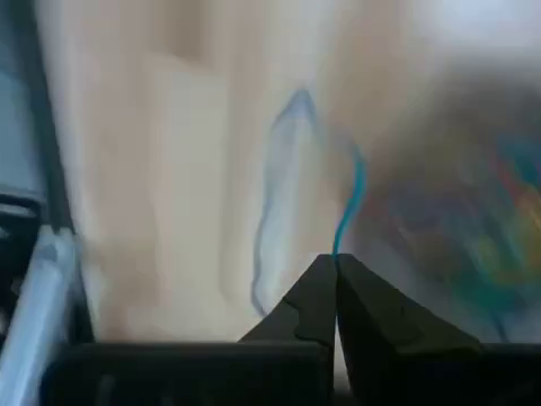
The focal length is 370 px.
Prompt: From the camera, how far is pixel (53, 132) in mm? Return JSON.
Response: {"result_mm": 219}

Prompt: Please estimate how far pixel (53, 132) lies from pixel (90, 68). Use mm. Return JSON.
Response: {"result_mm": 47}

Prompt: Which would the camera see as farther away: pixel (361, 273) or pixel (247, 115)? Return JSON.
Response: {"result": "pixel (247, 115)"}

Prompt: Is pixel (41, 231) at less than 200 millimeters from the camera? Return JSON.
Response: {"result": false}

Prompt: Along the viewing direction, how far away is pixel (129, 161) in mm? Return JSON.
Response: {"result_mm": 221}

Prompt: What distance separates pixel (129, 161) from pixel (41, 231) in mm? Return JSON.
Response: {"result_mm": 90}

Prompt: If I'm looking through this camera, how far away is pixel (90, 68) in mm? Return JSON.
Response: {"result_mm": 200}

